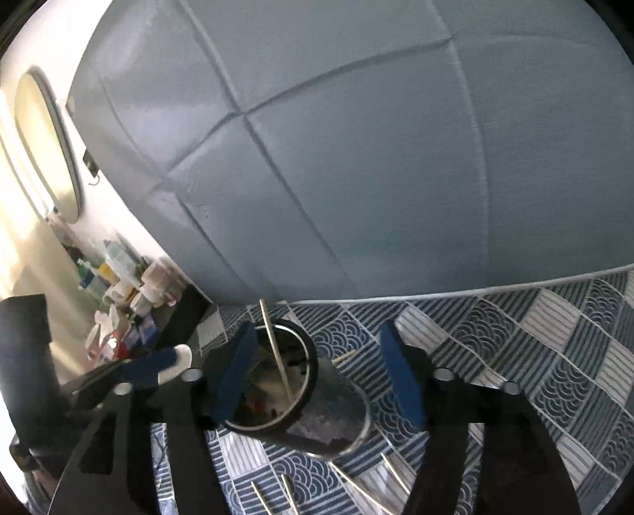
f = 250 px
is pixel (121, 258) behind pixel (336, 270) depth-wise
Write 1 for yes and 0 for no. 1
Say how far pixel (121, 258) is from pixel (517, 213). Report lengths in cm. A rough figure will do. 81
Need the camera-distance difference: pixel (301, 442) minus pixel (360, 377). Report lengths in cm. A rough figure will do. -13
